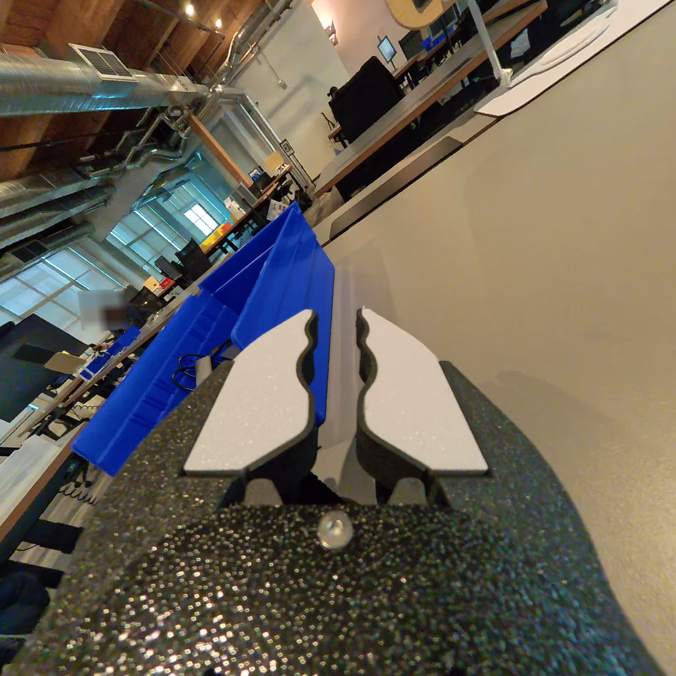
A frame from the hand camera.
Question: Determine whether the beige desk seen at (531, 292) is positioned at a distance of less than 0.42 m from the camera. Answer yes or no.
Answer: Yes

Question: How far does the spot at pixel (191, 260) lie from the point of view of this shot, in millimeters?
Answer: 2851 mm

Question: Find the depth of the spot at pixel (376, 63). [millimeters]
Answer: 2557 mm

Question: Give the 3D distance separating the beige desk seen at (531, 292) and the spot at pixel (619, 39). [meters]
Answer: 0.405 m

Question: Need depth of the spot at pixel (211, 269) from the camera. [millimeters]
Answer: 2628 mm

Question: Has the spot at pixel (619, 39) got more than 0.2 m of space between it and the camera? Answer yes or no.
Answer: Yes

